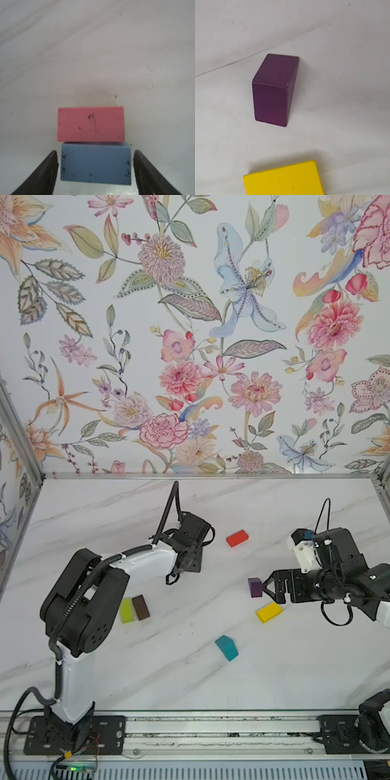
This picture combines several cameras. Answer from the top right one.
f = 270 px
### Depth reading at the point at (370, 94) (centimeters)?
23.1cm

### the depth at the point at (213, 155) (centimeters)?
24.3cm

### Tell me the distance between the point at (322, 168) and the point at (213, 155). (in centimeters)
9.7cm

